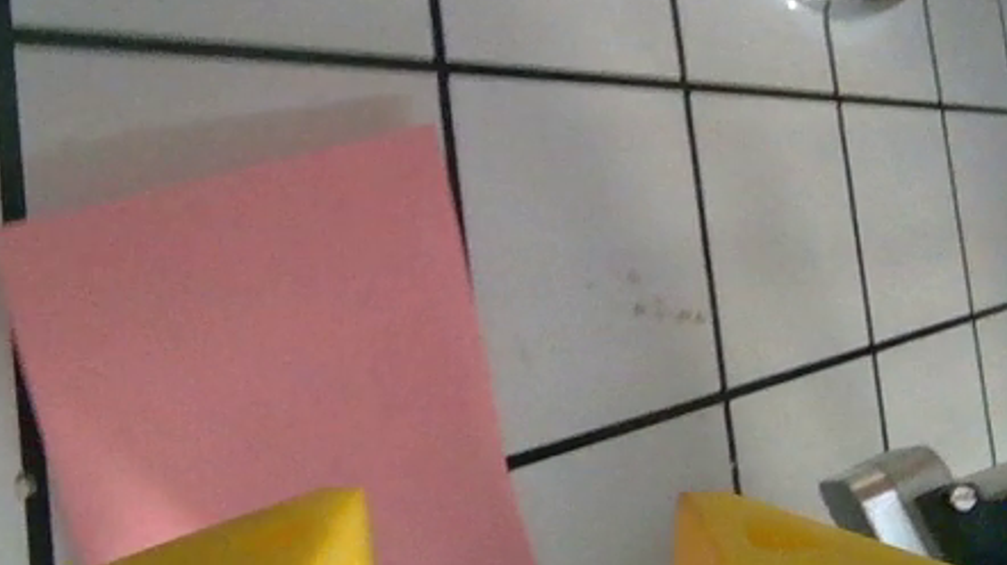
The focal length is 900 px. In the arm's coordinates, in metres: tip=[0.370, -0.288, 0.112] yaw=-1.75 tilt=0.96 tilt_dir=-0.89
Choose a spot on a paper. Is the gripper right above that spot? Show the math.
Paper: pixel (249, 361)
Spot straight below the gripper: (145, 473)
Offset right in the image ≈ 0.019 m
Offset up in the image ≈ 0.022 m
Image right, in the arm's axes = (cos(yaw), sin(yaw)) = (cos(-1.75), sin(-1.75)) = (-0.178, -0.984)
Image up, in the arm's axes = (-sin(yaw), cos(yaw)) = (0.984, -0.178)
Move = offset right × image right + offset up × image up = 0.019 × (-0.178, -0.984) + 0.022 × (0.984, -0.178) = (0.018, -0.023) m
Target = tip + move = (0.370, -0.288) + (0.018, -0.023) = (0.388, -0.311) m
Distance to move = √(0.018² + (-0.023)²) = 0.029 m
Lined up (within 0.02 m)? 0.029 ≥ 0.02, so no
